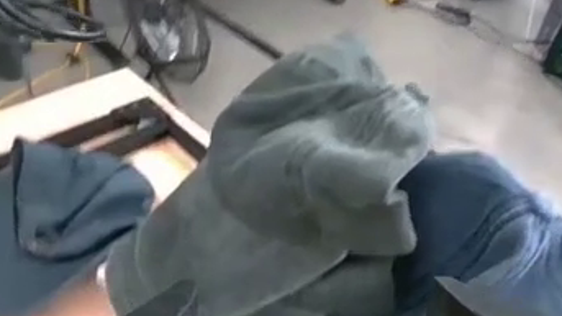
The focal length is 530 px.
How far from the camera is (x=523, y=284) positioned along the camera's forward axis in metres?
0.236

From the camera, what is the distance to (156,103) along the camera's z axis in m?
0.741

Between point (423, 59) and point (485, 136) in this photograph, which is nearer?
point (485, 136)

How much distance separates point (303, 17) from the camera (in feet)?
9.673

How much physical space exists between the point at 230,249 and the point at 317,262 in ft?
0.186

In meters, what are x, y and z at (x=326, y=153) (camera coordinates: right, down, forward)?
(0.022, -0.002, 0.255)

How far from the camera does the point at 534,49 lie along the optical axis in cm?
291.9

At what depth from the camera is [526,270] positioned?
23.8cm

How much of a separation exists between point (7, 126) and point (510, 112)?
2.210m

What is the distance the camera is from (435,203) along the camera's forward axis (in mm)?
280

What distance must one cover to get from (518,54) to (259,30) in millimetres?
1361

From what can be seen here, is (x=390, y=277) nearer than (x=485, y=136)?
Yes

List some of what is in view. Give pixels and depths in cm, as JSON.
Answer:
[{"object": "blue hat", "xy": [479, 272], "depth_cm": 24.8}, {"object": "green hat", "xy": [312, 192], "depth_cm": 26.0}]

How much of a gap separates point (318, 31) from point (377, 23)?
36.6 centimetres

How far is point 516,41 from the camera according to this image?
9.691 feet

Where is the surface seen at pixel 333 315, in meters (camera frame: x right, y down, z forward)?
(0.031, 0.092, 0.302)

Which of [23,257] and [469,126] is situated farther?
[469,126]

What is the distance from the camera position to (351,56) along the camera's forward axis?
0.351 m
